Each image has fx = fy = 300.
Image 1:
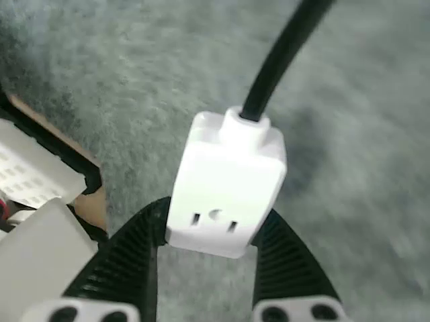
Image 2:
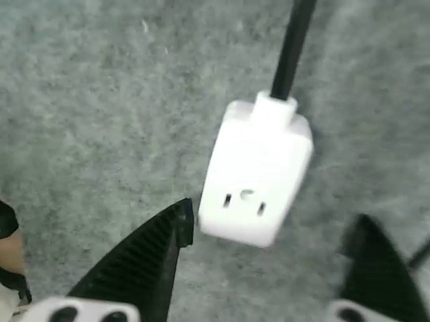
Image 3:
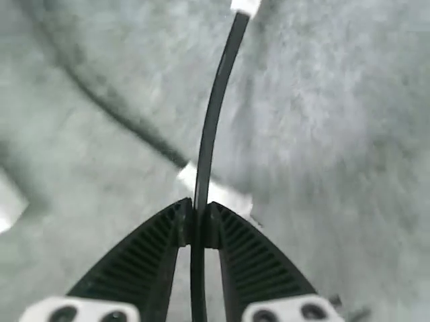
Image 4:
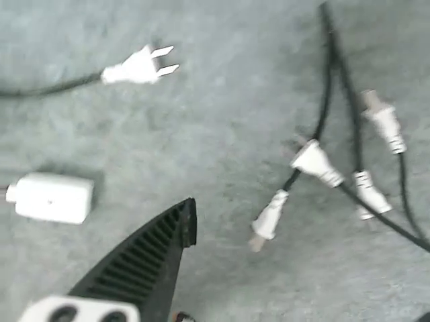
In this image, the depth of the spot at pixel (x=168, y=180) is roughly 25 cm.
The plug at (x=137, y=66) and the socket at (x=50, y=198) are 13 cm apart.
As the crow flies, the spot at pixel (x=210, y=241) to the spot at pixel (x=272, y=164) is 9 cm.
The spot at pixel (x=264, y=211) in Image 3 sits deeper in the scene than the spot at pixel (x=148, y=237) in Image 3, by 6 cm.
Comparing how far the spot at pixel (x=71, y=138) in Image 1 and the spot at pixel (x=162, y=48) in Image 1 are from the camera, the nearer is the spot at pixel (x=162, y=48) in Image 1.
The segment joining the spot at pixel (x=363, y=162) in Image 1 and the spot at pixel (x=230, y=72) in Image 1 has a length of 6 cm.
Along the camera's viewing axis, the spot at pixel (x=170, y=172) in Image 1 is 15 cm out.
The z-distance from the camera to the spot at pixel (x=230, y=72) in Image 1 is 12 cm.
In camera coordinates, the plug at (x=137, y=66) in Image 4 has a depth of 23 cm.
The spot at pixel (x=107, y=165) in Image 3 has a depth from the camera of 15 cm.
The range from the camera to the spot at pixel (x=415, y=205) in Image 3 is 18 cm.
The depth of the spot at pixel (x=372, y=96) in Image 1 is 11 cm.
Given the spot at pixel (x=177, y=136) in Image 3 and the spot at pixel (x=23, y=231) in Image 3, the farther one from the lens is the spot at pixel (x=23, y=231) in Image 3.
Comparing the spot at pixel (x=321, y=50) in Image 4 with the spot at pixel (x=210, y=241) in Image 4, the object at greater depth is the spot at pixel (x=210, y=241) in Image 4.
